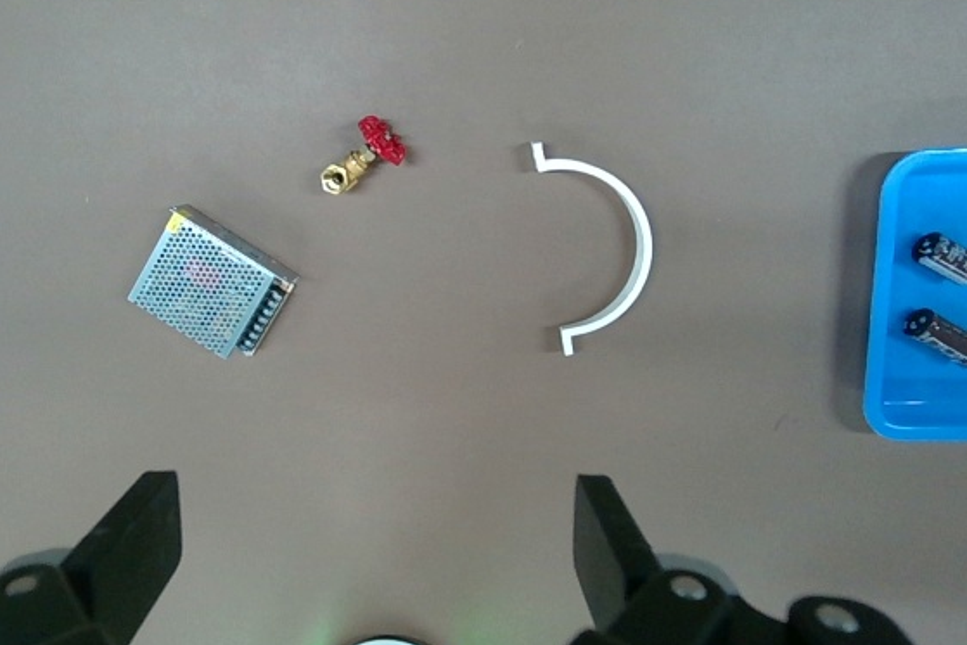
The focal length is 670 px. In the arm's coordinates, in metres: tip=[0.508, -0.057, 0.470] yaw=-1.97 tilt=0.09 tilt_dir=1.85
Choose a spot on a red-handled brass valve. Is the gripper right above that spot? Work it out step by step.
Red-handled brass valve: at (384, 146)
Spot straight below the gripper: (444, 249)
Gap right in the picture ≈ -0.048 m
Gap up in the picture ≈ 0.098 m
Picture right, in the arm's axes = (cos(yaw), sin(yaw)) = (cos(-1.97), sin(-1.97)) = (-0.389, -0.921)
Picture up, in the arm's axes = (-sin(yaw), cos(yaw)) = (0.921, -0.389)
Move = gap right × picture right + gap up × picture up = -0.048 × (-0.389, -0.921) + 0.098 × (0.921, -0.389) = (0.109, 0.006) m
Target = tip + move = (0.508, -0.057) + (0.109, 0.006) = (0.617, -0.051) m
Length of the move = √(0.109² + 0.006²) = 0.109 m
Lined up (within 0.02 m)? 0.109 ≥ 0.02, so no
